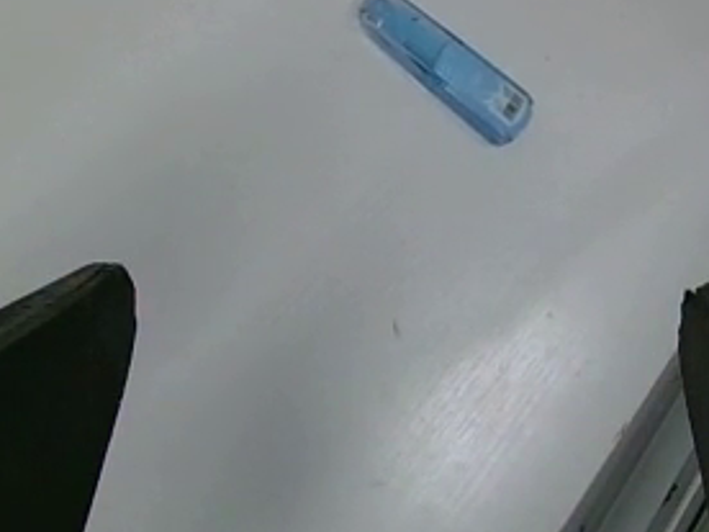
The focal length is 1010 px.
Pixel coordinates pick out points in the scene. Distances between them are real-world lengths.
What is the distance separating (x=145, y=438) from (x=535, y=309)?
0.553ft

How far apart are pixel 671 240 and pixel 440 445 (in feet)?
0.507

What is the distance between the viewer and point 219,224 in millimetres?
377

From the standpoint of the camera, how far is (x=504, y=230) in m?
0.427

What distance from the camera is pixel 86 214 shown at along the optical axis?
358mm

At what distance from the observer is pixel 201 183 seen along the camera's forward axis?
0.376 meters

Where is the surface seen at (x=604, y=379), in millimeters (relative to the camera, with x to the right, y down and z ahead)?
(109, 49, 437)

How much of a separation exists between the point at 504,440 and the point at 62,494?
30.1 centimetres

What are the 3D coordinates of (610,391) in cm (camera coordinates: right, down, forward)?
(11.2, 5.4, 43.7)

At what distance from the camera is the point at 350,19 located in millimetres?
411

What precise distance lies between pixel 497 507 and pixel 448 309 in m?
0.081

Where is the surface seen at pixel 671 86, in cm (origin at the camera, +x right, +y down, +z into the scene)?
(15.5, -8.8, 47.7)

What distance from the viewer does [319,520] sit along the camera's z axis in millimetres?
377

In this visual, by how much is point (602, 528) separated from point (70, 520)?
0.333m

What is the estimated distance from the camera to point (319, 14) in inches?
15.95

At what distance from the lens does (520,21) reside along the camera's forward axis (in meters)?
0.446

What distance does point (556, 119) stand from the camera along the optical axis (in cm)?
44.6

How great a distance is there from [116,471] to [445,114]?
19.1cm
